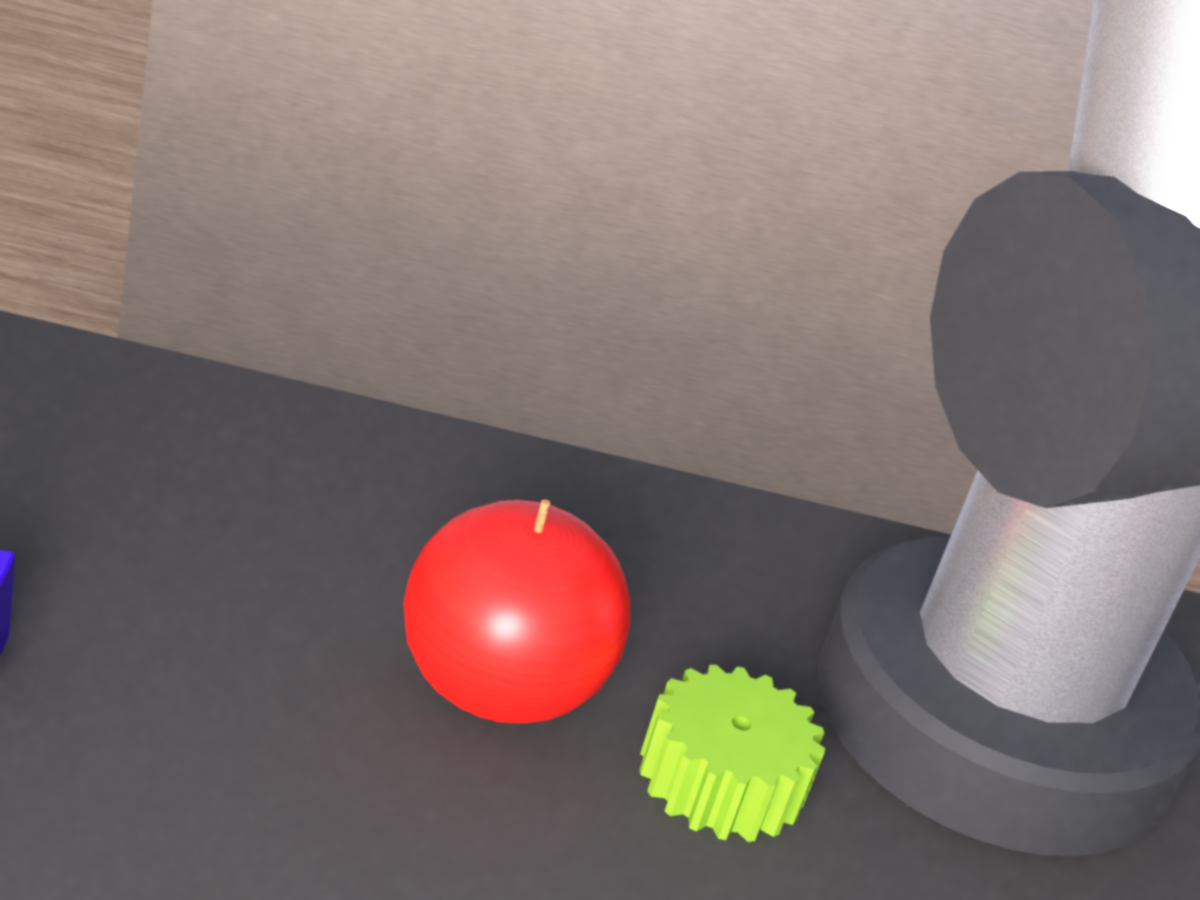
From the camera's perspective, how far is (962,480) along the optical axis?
1.878 metres

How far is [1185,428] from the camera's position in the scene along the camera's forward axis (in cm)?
52.5

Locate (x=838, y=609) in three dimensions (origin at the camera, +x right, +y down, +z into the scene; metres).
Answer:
(0.077, 0.051, 0.646)

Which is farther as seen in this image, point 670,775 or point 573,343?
point 573,343

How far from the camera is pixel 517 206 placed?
1759 mm

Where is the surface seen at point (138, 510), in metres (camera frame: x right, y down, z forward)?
(-0.150, 0.020, 0.651)

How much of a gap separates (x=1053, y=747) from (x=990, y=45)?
1.138m

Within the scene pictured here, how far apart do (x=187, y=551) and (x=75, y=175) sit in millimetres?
1621

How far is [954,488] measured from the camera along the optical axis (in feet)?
6.180

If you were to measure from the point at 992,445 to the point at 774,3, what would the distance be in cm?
113.0

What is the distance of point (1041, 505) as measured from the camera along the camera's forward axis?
1.810 ft

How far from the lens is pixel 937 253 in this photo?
175.0 centimetres

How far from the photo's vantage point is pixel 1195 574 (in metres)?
2.018

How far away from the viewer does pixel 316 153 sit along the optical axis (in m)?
1.747

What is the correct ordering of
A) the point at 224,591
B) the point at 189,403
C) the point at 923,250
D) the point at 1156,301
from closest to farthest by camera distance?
the point at 1156,301, the point at 224,591, the point at 189,403, the point at 923,250

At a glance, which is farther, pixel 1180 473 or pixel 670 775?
pixel 670 775

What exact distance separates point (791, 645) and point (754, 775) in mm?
97
